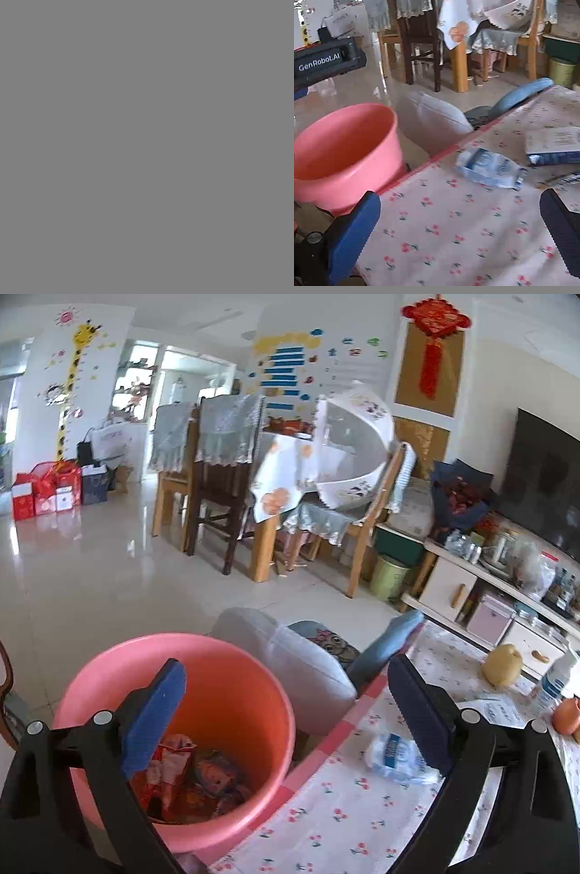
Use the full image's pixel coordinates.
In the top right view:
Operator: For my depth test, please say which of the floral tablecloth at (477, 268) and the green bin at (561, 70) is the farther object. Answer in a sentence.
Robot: In this photo, of the floral tablecloth at (477, 268) and the green bin at (561, 70), the more distant one is the green bin.
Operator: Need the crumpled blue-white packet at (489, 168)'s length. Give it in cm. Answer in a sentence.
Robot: Along its longest axis, the crumpled blue-white packet at (489, 168) measures 9.5 centimetres.
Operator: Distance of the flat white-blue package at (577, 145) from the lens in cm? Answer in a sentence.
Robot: In camera coordinates, the flat white-blue package at (577, 145) has a depth of 26.6 centimetres.
